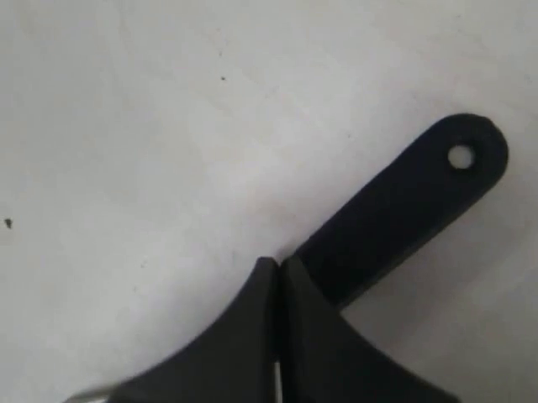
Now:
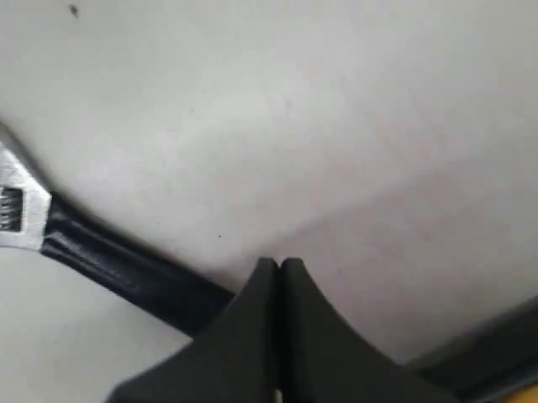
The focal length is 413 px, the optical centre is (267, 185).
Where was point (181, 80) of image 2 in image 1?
[131, 238]
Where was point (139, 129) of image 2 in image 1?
[99, 304]
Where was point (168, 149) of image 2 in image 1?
[135, 319]
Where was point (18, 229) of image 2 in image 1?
out of view
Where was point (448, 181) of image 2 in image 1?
[482, 274]
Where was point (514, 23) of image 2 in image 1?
[498, 59]
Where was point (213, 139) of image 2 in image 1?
[181, 294]
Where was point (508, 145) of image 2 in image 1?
out of view
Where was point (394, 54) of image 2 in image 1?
[358, 141]
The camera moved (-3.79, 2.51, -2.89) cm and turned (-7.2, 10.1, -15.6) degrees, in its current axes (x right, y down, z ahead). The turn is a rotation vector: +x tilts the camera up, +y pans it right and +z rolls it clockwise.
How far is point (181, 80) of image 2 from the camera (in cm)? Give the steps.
Match in image 1: (131, 238)
Lens distortion: small
With the camera's turn undone = (131, 238) rotated by (7.2, -10.1, 15.6) degrees = (43, 137)
Shift in x = 43 - 181 = -138 px
Pixels from centre = 43 - 267 = -224 px
Depth = (focal length * move right - pixels from centre * move ahead) / shift = (413 * (-3.79) - (-224) * (-2.89)) / (-138) = (-1565.27 - 647.36) / (-138) = -2212.63 / (-138) = 16.0 cm
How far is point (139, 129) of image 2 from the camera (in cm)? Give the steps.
Match in image 1: (99, 304)
Lens distortion: small
With the camera's turn undone = (99, 304) rotated by (7.2, -10.1, 15.6) degrees = (-9, 196)
Shift in x = -9 - 139 = -148 px
Pixels from centre = -9 - 267 = -276 px
Depth = (focal length * move right - pixels from centre * move ahead) / shift = (413 * (-3.79) - (-276) * (-2.89)) / (-148) = (-1565.27 - 797.64) / (-148) = -2362.91 / (-148) = 16.0 cm
